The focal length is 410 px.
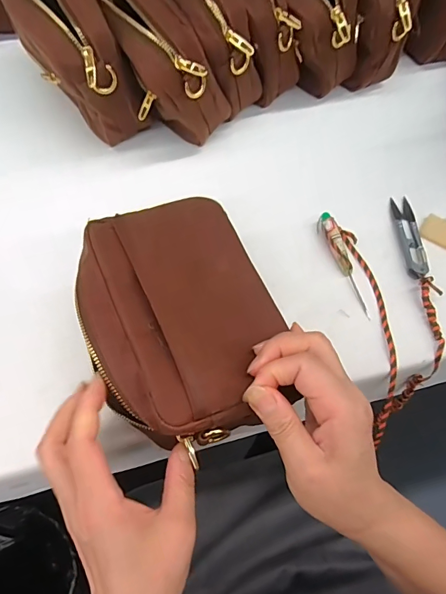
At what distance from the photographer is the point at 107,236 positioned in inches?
12.31

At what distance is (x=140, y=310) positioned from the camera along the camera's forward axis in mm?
278

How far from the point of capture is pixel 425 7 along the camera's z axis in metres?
0.571

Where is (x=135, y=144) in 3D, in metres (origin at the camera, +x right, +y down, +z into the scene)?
(-0.099, -0.162, 0.492)

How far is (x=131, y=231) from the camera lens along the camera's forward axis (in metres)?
0.318

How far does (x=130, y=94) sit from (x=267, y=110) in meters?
0.176

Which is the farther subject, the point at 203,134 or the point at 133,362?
the point at 203,134

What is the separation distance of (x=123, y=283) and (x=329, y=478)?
0.596 ft

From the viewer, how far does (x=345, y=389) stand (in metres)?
0.241

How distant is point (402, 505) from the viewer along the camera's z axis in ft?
0.828

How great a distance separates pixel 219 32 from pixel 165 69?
2.60 inches

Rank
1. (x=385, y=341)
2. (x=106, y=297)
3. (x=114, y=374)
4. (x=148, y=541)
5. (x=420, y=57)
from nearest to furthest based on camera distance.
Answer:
(x=148, y=541), (x=114, y=374), (x=106, y=297), (x=385, y=341), (x=420, y=57)

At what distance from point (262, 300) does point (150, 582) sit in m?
0.198

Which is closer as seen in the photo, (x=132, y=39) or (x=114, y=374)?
(x=114, y=374)

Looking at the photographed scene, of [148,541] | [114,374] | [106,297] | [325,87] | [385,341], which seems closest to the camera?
[148,541]

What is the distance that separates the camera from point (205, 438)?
262mm

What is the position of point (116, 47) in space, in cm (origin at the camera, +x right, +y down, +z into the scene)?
(-9.6, -21.6, 40.9)

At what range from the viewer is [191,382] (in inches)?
9.76

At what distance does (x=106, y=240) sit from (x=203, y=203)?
0.094m

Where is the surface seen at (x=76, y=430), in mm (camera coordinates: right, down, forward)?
(-87, 80, 233)

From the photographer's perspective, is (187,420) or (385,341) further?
(385,341)

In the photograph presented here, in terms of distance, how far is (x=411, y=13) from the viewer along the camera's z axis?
49.4 centimetres

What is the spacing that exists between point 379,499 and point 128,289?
0.208 m
